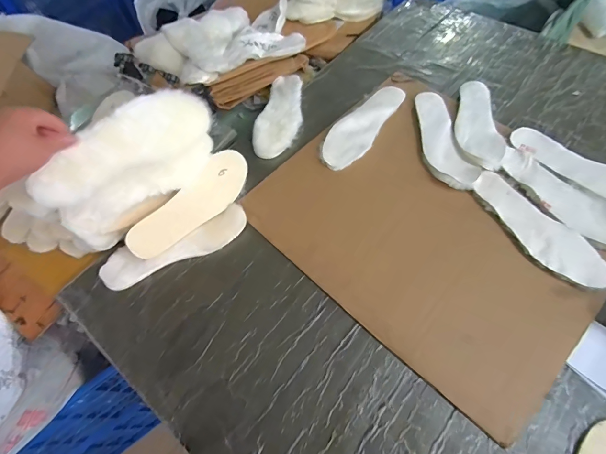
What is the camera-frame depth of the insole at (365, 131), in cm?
74.3
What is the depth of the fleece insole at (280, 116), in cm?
78.1
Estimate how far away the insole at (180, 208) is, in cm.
63.7
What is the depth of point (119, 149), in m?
0.49
